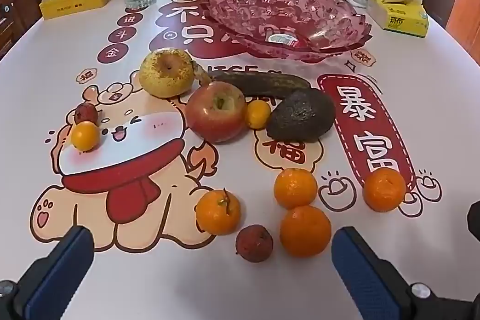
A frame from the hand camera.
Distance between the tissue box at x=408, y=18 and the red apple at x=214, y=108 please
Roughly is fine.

21 inches

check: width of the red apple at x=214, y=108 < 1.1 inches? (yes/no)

no

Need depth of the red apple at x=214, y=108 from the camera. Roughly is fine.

11 inches

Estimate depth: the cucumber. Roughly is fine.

13 inches

